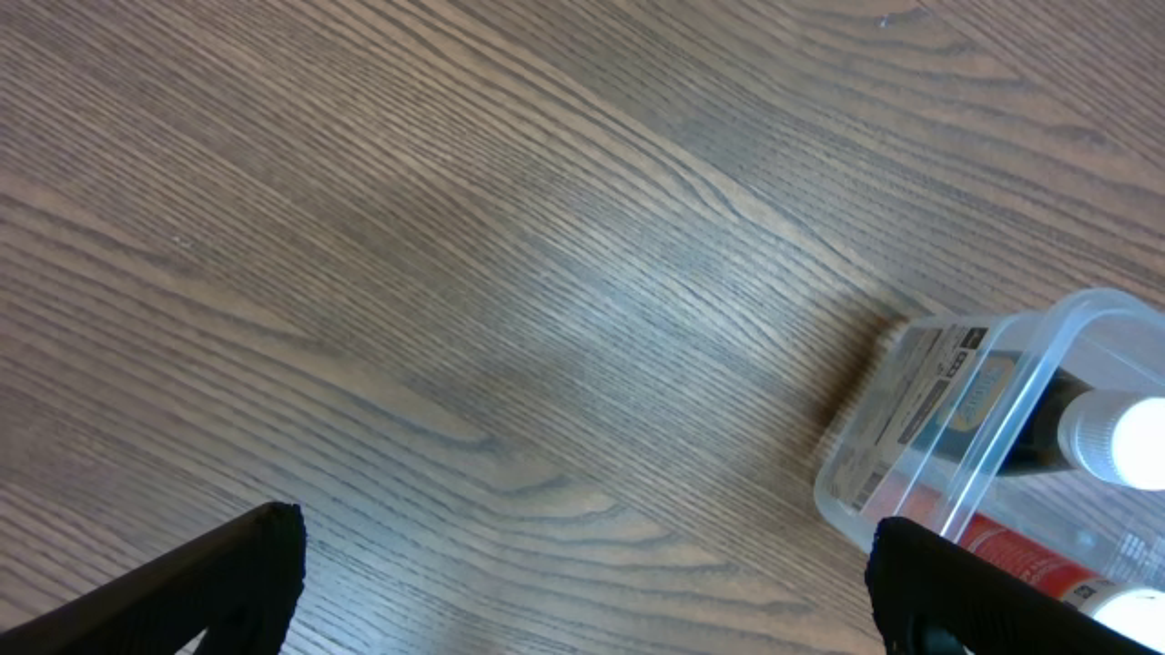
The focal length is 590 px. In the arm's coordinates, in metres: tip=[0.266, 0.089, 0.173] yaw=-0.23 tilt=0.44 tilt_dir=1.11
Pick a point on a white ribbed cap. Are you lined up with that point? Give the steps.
White ribbed cap: pixel (1114, 419)
Spot straight below the gripper: (539, 388)
Gap right in the image: about 0.173 m
Gap up in the image: about 0.006 m, ignoring height (the point only appears below the landing spot because of the viewpoint)
Image right, in the arm's axes = (cos(yaw), sin(yaw)) = (cos(-0.23), sin(-0.23)) = (0.974, -0.228)
Image up, in the arm's axes = (-sin(yaw), cos(yaw)) = (0.228, 0.974)
Move = gap right * image right + gap up * image up = 0.173 * (0.974, -0.228) + 0.006 * (0.228, 0.974) = (0.170, -0.034) m
Target = tip + move = (0.266, 0.089) + (0.170, -0.034) = (0.436, 0.055) m
Distance to move = sqrt(0.170^2 + (-0.034)^2) = 0.173 m
Lined up (within 0.02 m)? 0.173 >= 0.02, so no
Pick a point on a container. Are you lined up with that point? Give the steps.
Container: pixel (969, 366)
Spot straight below the gripper: (539, 388)
Gap right in the image: about 0.161 m
Gap up in the image: about 0.018 m
Image right, in the arm's axes = (cos(yaw), sin(yaw)) = (cos(-0.23), sin(-0.23)) = (0.974, -0.228)
Image up, in the arm's axes = (-sin(yaw), cos(yaw)) = (0.228, 0.974)
Move = gap right * image right + gap up * image up = 0.161 * (0.974, -0.228) + 0.018 * (0.228, 0.974) = (0.161, -0.019) m
Target = tip + move = (0.266, 0.089) + (0.161, -0.019) = (0.427, 0.070) m
Distance to move = sqrt(0.161^2 + (-0.019)^2) = 0.162 m
Lined up (within 0.02 m)? 0.162 >= 0.02, so no
